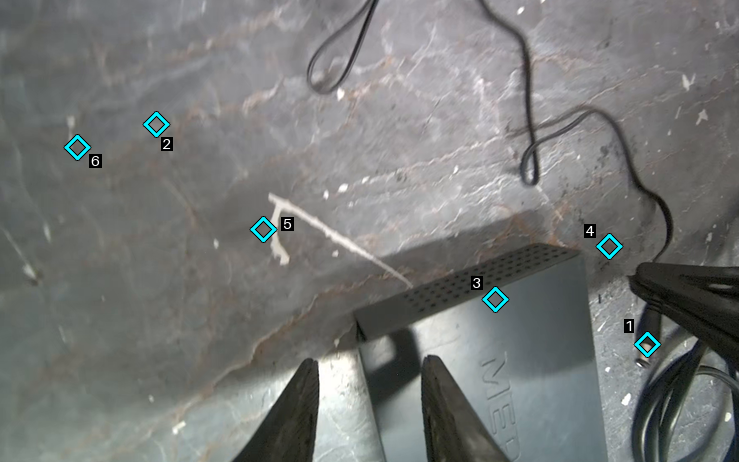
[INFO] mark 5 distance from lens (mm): 107
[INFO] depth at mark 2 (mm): 94
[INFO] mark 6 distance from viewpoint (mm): 89
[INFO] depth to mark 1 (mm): 133
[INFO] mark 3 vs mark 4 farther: mark 4
